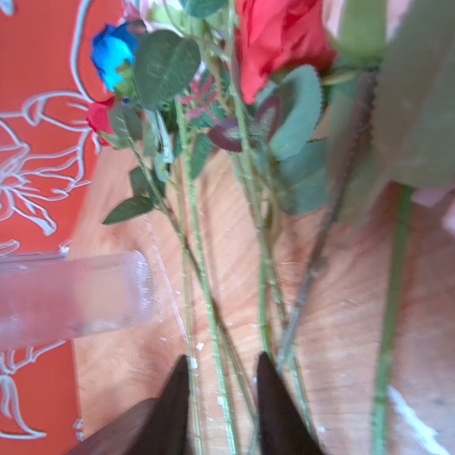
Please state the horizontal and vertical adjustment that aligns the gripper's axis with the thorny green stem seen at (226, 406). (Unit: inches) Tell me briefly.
The gripper should go 0.1 inches right and 4.8 inches down.
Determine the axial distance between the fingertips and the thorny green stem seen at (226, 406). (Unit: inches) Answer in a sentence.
Projected onto the approach axis, the distance from the fingertips to the thorny green stem seen at (226, 406) comes to 2.1 inches.
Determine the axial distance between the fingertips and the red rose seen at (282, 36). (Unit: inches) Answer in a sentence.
Projected onto the approach axis, the distance from the fingertips to the red rose seen at (282, 36) comes to 2.2 inches.
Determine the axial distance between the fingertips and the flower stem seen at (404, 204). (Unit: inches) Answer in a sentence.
Projected onto the approach axis, the distance from the fingertips to the flower stem seen at (404, 204) comes to 1.5 inches.
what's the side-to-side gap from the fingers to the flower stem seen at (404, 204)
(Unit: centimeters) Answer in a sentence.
The TCP must translate sideways to align with the flower stem seen at (404, 204), by 7.9 centimeters right.
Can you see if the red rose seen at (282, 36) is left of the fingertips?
No
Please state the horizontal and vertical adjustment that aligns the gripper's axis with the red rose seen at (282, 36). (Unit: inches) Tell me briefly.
The gripper should go 1.0 inches right and 4.0 inches up.
